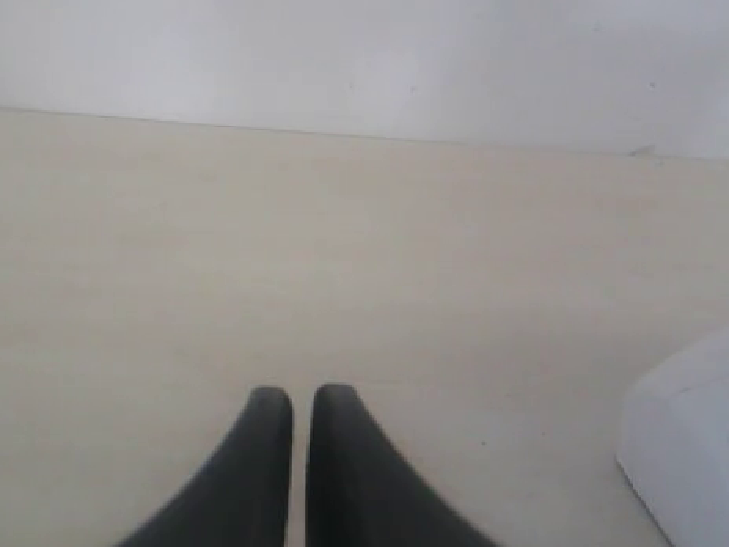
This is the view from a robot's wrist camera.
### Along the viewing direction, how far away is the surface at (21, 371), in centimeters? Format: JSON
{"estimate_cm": 38.4}

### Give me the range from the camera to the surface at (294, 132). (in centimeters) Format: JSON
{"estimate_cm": 67.9}

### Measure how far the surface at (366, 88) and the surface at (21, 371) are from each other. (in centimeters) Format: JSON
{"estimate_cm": 38.8}

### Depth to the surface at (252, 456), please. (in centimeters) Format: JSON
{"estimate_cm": 9.1}

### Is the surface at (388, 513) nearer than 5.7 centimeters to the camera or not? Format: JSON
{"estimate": false}

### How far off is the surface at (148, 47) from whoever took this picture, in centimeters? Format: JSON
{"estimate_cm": 61.9}

